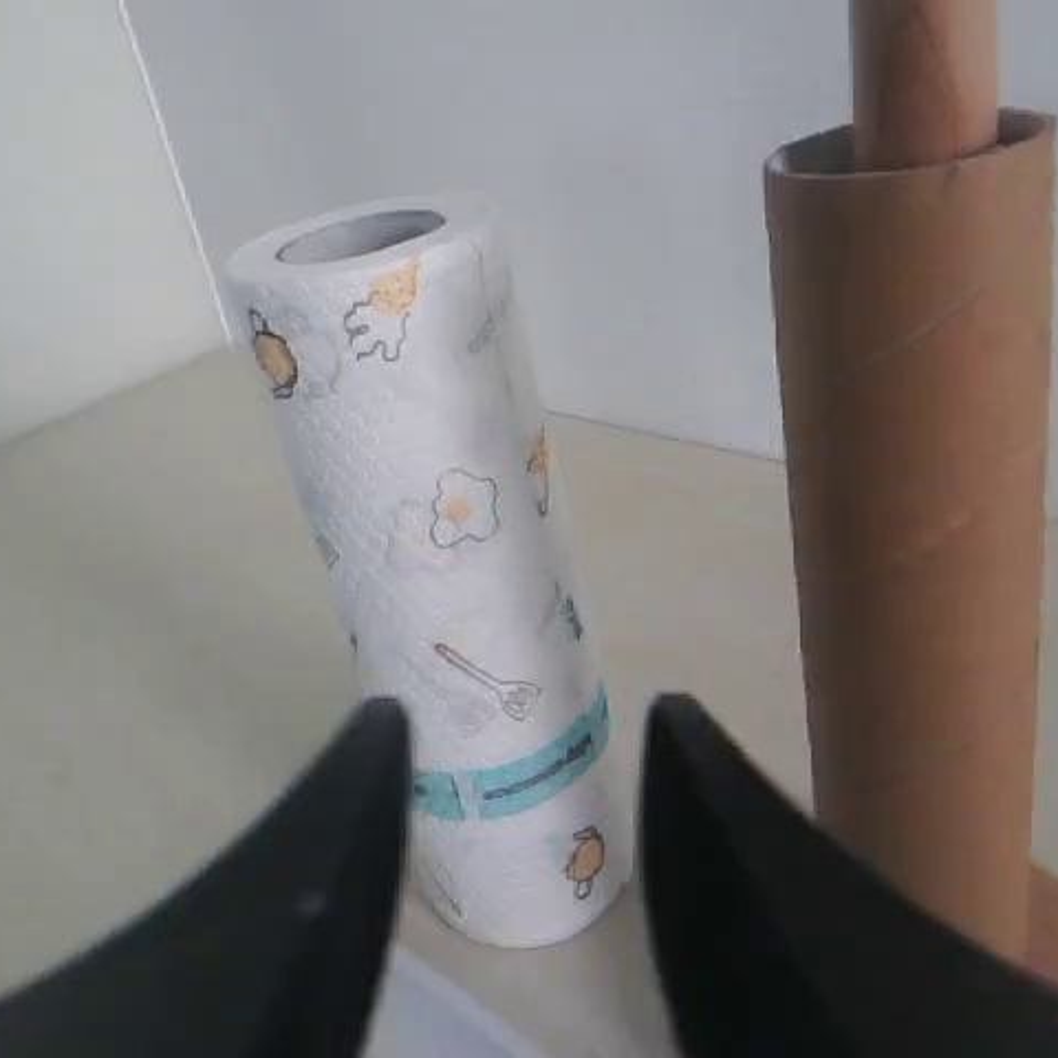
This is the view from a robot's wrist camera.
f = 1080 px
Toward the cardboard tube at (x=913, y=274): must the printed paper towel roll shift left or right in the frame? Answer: right
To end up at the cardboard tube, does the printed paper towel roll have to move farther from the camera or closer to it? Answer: closer
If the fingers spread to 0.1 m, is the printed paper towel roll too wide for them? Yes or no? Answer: No.
